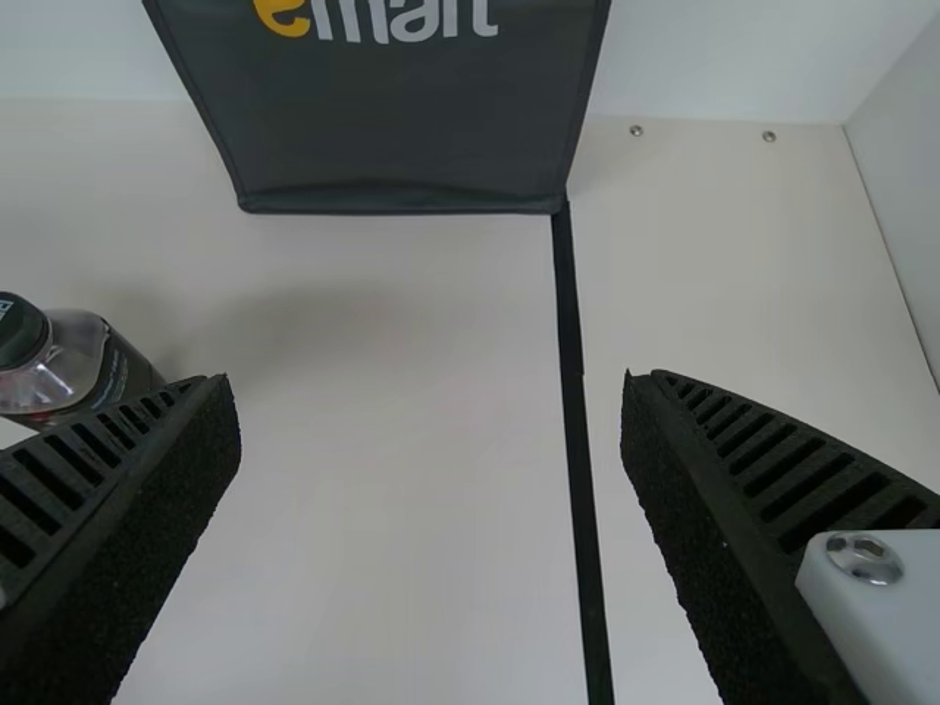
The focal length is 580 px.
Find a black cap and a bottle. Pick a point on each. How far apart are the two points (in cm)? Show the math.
Black cap: at (24, 323), depth ≈ 29.5 cm
Bottle: at (66, 363), depth ≈ 31.9 cm
Difference in the image plane ≈ 2.2 cm
Depth difference = 31.9 - 29.5 = 2.4 cm
Straight-line distance = √(difference in the image plane² + depth difference²) = √(2.2² + 2.4²) = 3.3 cm
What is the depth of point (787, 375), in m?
0.479
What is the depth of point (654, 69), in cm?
54.7
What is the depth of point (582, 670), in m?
0.379
